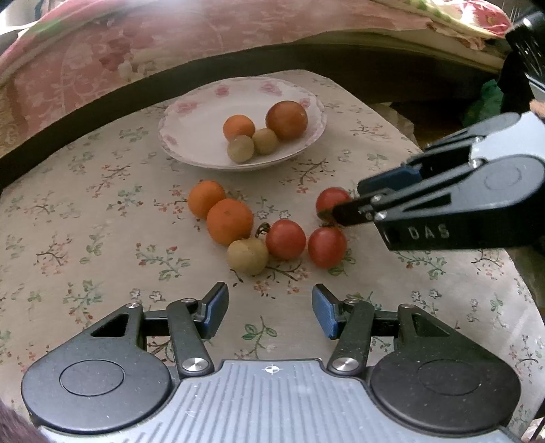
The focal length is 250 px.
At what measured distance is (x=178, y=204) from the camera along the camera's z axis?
223 mm

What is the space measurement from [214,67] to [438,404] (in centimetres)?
42.0

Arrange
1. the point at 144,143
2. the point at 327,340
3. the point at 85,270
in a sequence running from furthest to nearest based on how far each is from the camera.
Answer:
the point at 144,143
the point at 85,270
the point at 327,340

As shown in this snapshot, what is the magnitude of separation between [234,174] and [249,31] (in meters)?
0.252

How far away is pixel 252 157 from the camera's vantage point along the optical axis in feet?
0.793

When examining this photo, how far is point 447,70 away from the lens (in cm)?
53.6

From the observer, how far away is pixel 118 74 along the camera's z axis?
0.255 metres

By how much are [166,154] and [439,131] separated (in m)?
1.001

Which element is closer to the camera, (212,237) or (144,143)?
(212,237)

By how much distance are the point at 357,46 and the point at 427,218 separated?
19.02 inches

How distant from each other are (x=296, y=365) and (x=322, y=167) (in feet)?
0.712

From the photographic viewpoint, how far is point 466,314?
0.163 m

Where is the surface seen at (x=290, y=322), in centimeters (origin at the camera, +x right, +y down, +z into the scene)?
(1.2, 6.4, 16.8)

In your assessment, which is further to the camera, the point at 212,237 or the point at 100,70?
the point at 100,70

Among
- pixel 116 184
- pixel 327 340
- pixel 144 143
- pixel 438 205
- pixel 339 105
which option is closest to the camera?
pixel 438 205

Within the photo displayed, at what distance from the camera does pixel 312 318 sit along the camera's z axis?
0.169m

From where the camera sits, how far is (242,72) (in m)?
0.347

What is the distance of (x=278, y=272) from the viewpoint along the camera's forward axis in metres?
0.188

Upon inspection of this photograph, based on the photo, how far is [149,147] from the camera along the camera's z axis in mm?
271

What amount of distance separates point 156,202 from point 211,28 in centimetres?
27.0

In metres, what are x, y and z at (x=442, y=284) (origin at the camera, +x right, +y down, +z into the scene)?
(0.146, 0.046, 0.179)

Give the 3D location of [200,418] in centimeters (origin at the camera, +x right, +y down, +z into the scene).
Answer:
(-1.5, 4.1, 4.2)

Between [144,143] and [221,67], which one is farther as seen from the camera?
[221,67]
